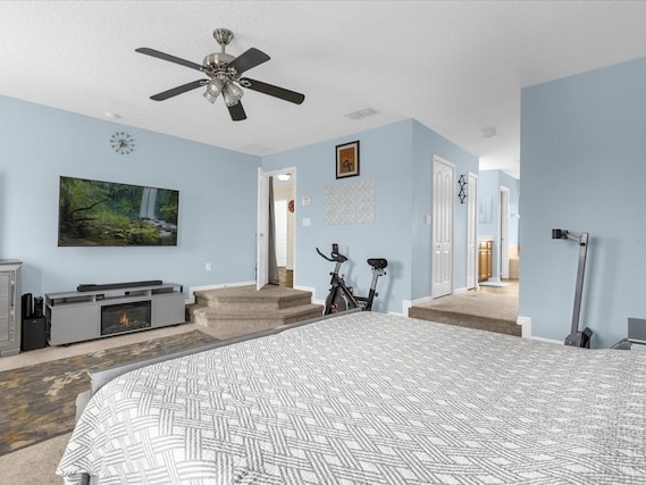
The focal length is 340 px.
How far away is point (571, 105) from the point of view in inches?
127

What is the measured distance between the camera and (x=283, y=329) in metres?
1.79

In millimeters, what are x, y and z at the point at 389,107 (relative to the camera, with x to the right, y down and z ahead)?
(749, -1519, 3886)

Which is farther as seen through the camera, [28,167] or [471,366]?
[28,167]

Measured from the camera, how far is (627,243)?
2.95 metres

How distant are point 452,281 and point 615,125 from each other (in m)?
2.79

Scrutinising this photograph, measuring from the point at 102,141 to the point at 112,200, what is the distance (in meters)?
0.75

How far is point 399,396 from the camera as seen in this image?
40.5 inches

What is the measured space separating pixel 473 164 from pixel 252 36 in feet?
15.1

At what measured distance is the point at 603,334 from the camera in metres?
3.04

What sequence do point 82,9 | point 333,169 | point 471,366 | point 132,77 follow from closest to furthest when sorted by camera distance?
1. point 471,366
2. point 82,9
3. point 132,77
4. point 333,169

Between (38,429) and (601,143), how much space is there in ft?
15.5

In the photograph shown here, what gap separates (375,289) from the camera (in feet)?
14.3

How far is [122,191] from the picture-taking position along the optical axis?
4.31 metres

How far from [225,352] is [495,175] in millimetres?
7420

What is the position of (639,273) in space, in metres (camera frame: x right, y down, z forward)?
(2.60, 0.25, 2.90)

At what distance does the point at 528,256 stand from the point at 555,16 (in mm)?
2016

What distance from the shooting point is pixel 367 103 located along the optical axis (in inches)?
149

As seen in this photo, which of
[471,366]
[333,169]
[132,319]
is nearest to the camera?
[471,366]

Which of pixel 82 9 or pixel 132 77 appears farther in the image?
pixel 132 77

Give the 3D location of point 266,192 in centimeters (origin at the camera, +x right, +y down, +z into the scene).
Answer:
(-93, -82, 560)

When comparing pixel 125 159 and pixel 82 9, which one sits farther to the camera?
pixel 125 159

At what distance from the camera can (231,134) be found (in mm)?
4816
